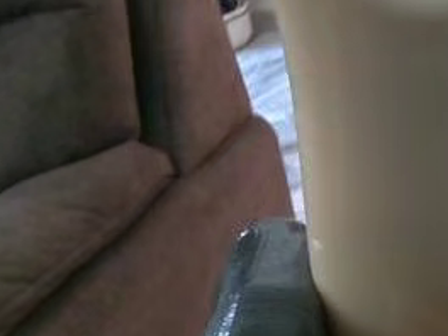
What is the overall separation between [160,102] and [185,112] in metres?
0.035

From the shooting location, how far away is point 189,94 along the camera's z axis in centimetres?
94.5

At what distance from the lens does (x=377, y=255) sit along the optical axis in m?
0.065

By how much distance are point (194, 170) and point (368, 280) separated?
88.5 centimetres

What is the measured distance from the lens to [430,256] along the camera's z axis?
6.4 centimetres

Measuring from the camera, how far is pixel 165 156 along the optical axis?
3.027ft

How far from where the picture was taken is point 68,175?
0.862m

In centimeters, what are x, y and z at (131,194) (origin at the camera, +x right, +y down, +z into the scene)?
(-10.8, 3.3, 86.4)

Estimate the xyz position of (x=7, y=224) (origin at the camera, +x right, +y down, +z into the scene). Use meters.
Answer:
(-0.236, 0.065, 0.819)

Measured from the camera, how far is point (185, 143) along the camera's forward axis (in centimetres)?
94.2

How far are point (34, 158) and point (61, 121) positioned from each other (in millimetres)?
58

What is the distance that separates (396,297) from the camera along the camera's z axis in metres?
0.067

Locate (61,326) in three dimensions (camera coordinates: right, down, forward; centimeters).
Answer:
(-17.9, 17.9, 80.8)

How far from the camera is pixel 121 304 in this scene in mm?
845

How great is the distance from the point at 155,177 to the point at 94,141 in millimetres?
84

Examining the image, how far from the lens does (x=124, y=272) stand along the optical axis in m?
0.848
